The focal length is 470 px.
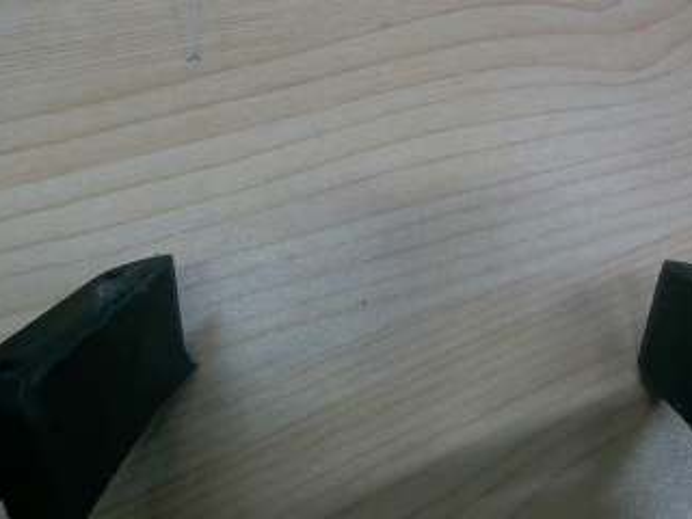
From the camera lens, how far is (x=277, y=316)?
99 millimetres

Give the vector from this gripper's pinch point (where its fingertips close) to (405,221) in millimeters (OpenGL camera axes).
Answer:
(-2, 15, 4)

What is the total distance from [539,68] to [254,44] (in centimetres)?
8.0

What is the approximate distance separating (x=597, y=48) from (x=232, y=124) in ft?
0.342

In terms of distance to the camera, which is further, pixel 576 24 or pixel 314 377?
pixel 576 24

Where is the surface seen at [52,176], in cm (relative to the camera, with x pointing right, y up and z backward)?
(-7.1, 2.0, -11.6)

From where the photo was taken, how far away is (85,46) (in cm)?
13.4

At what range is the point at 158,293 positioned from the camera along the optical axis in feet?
0.250

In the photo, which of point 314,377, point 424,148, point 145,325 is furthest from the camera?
point 424,148

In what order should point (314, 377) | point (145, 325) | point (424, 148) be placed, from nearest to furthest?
point (145, 325), point (314, 377), point (424, 148)

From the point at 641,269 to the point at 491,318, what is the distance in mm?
37

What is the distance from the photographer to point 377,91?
0.409 feet

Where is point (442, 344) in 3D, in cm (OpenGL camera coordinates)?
(2.0, -1.8, -9.6)

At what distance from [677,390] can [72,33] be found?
172mm

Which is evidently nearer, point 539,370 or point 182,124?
point 539,370

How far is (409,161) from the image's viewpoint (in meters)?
0.115

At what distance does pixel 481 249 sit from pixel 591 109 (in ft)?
0.175

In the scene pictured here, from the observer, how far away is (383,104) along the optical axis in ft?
0.402

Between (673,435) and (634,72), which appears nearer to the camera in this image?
(673,435)

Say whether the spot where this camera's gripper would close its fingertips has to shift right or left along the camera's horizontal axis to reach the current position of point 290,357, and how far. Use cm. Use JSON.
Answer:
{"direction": "left", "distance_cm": 2.7}

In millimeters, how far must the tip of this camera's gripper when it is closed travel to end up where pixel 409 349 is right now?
20

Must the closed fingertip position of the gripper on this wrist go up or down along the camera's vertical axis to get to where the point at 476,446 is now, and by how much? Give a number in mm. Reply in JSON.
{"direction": "down", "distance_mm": 29}

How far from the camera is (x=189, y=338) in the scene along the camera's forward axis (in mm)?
98

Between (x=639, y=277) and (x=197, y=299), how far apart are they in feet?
0.316

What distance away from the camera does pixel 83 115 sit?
12.4cm

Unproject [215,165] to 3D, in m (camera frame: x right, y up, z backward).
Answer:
(-0.032, 0.023, -0.116)

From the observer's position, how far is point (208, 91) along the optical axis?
126 millimetres
